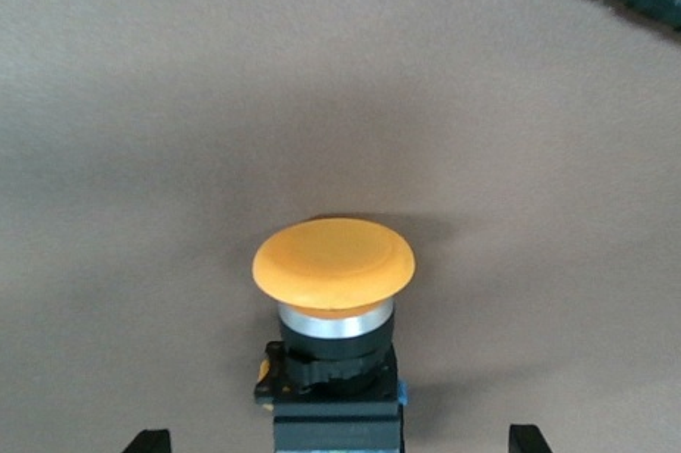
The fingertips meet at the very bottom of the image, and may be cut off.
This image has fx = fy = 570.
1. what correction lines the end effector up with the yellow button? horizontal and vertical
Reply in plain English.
Relative to where the gripper currently aims, the yellow button lies 0.1 cm to the left and 5.4 cm up.
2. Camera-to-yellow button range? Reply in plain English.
By my estimate, the yellow button is 13.3 cm from the camera.
